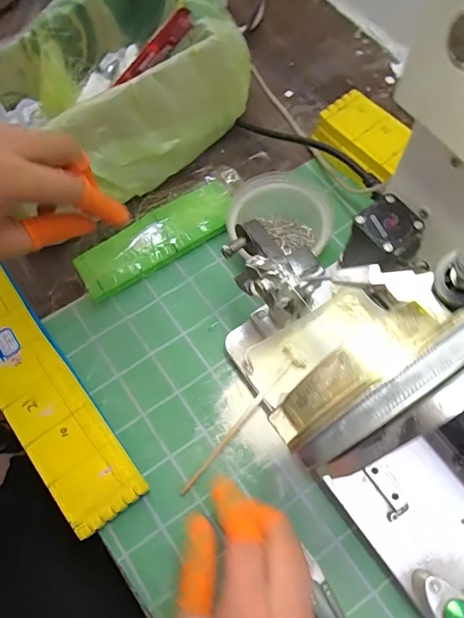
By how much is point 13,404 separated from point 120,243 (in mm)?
189

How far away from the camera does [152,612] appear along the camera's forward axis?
291mm

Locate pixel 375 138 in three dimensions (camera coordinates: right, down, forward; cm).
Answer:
(15.1, -17.4, 44.8)

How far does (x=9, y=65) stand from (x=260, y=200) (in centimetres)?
28.0

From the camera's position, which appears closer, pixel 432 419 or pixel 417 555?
pixel 432 419

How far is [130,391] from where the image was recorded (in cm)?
37.6

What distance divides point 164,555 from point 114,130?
384 millimetres

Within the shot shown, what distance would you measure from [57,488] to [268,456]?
0.602 ft

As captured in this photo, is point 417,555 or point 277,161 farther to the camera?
point 277,161

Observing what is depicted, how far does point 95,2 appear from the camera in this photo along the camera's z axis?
430 millimetres

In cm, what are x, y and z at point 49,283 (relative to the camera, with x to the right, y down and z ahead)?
(-19.1, -2.2, 43.4)

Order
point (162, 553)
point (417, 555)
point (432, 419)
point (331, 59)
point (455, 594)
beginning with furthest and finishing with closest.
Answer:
point (331, 59)
point (162, 553)
point (417, 555)
point (455, 594)
point (432, 419)

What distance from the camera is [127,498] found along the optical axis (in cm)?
31.2

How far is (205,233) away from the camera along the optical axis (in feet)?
1.424

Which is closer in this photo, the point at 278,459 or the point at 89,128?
the point at 278,459

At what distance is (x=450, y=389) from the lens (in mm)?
155

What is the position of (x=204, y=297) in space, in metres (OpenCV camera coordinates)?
(-0.027, -0.008, 0.412)

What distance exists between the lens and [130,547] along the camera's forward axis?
1.037 ft

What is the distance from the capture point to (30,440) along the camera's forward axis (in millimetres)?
340

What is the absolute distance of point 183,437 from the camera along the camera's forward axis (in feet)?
1.160

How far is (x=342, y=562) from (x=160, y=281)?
315 millimetres

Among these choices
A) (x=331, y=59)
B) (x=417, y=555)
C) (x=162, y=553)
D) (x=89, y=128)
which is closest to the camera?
(x=417, y=555)

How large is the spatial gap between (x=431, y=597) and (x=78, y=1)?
59.6 cm
